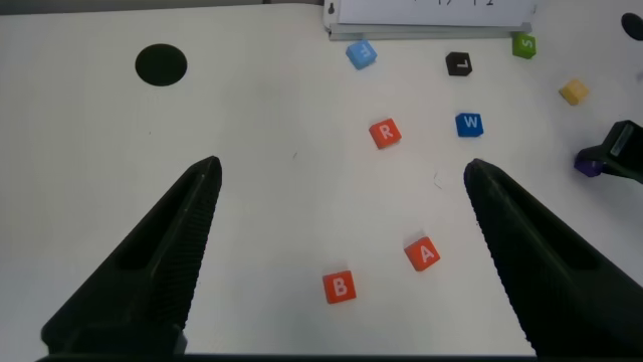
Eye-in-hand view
The yellow tile lies at roughly 49 cm from the camera.
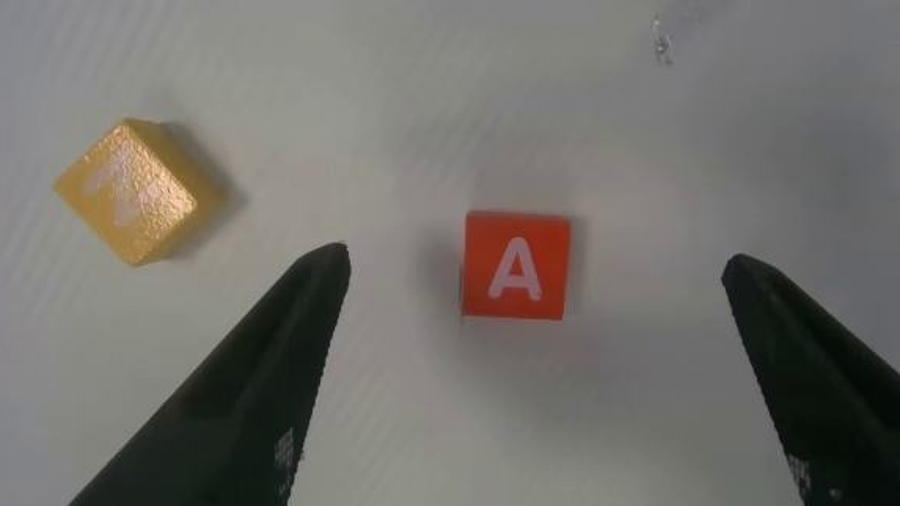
The tile lies at roughly 14 cm from the camera.
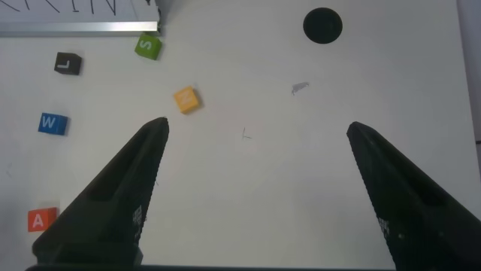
The yellow tile lies at roughly 35 cm from the camera.
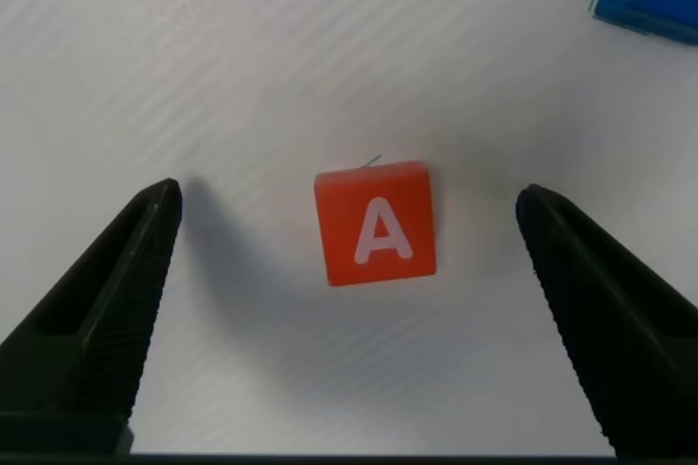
The block lies at roughly 12 cm from the camera.
